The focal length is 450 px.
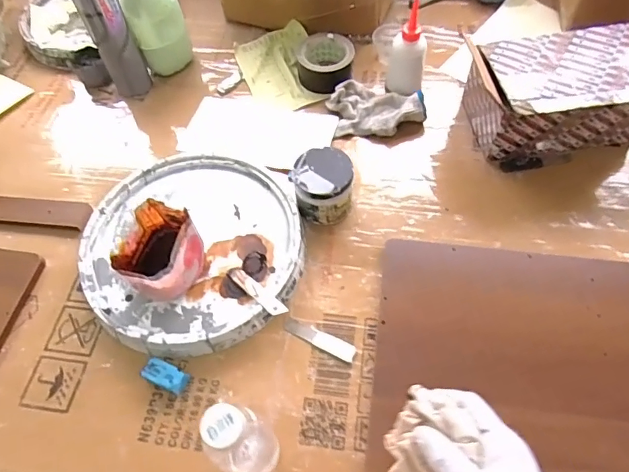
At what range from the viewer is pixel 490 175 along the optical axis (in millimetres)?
677

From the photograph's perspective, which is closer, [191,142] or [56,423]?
[56,423]

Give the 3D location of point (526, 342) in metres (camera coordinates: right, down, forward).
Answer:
(0.259, 0.130, 0.554)

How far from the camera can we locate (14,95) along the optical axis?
2.609 ft

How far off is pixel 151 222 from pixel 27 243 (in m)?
0.204

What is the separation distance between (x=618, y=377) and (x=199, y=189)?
57.7 centimetres

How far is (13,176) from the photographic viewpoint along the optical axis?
2.304 ft

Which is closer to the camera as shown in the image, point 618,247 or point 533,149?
point 618,247

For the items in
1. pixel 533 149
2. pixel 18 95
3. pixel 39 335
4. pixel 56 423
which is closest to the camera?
pixel 56 423

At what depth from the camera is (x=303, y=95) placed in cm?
76.9

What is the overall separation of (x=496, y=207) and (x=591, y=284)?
6.42 inches

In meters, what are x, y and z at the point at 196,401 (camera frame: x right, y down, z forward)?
(-0.139, 0.194, 0.533)

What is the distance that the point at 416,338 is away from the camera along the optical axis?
561 mm

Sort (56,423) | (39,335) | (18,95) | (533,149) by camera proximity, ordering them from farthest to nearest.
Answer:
(18,95) > (533,149) > (39,335) > (56,423)

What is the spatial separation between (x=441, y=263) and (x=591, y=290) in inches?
7.09

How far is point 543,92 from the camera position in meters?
0.607

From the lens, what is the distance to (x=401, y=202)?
66.8 cm

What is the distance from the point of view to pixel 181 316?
56.7cm

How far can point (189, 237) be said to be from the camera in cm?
54.5

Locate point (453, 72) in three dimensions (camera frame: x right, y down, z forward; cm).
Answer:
(23.7, -27.8, 77.1)

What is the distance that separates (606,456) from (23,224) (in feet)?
2.537

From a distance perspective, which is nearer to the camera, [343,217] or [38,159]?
[343,217]

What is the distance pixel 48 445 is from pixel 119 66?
1.801ft
